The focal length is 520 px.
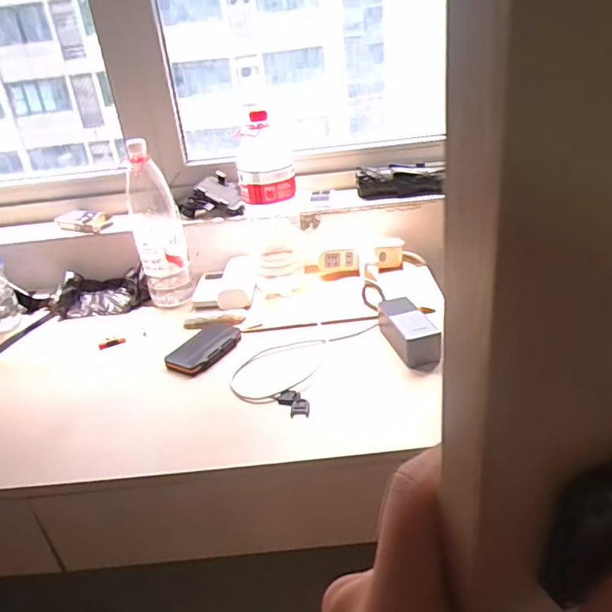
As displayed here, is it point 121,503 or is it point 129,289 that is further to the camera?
point 129,289

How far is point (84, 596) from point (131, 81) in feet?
3.464

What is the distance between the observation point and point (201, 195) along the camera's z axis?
1062 millimetres

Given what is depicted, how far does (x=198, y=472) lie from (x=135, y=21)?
34.68 inches

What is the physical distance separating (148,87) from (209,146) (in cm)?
17.5

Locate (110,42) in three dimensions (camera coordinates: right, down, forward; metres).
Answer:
(-0.389, -0.524, 1.042)

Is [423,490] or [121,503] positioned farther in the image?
[121,503]

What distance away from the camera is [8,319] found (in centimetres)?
108.6

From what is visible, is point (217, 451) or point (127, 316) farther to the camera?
point (127, 316)

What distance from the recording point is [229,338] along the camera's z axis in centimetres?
86.4

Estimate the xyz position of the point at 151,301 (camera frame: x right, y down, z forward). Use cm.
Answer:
(-30.7, -0.8, 103.8)

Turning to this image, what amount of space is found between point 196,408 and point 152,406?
7.0cm

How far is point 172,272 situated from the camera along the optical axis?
40.28 inches

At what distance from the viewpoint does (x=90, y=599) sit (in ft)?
3.542

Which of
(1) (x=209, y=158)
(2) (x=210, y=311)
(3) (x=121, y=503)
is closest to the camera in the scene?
(3) (x=121, y=503)

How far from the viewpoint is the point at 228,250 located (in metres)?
1.098

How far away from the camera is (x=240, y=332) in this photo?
88.9 cm

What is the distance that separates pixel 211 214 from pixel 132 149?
22.7 cm

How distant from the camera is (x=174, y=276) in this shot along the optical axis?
1032 millimetres

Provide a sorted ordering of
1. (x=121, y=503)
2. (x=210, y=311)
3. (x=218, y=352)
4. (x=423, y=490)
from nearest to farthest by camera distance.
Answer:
(x=423, y=490), (x=121, y=503), (x=218, y=352), (x=210, y=311)

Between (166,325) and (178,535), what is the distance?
37.5cm

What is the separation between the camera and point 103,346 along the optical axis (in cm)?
90.9

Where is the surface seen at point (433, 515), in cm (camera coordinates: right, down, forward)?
(3.0, 4.9, 12.3)
